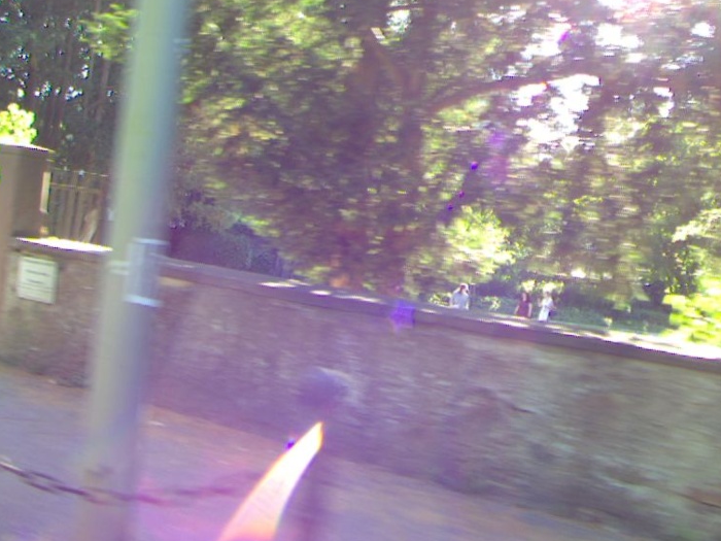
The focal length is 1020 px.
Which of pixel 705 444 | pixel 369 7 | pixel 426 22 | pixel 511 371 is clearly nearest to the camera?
pixel 705 444

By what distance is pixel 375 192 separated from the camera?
7647mm

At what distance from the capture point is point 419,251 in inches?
319

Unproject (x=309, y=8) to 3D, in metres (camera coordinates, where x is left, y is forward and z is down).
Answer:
(0.38, 7.89, -1.95)

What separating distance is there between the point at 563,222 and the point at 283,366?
204cm

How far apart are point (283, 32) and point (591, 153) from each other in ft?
10.8

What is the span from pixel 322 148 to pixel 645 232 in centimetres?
271

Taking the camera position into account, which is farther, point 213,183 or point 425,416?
point 213,183

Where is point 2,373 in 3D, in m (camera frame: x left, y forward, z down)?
(2.61, 7.60, 0.72)

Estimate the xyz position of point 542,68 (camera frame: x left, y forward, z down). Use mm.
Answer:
(-1133, 6231, -1208)

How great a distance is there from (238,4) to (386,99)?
287 cm

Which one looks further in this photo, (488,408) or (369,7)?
(369,7)

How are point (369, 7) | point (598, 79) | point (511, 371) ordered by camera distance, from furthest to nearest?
point (369, 7) > point (598, 79) > point (511, 371)

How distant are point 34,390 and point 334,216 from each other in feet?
8.13

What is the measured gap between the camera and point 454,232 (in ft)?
27.6

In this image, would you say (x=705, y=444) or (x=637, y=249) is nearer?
(x=705, y=444)

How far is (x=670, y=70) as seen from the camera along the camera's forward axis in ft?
18.4

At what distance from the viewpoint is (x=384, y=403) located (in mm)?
5855

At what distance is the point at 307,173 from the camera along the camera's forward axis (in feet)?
25.5

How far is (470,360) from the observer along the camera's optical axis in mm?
5529

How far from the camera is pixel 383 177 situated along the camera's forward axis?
25.5 feet

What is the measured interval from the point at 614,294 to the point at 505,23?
6.14 feet

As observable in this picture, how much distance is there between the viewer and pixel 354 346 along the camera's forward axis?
5.95m
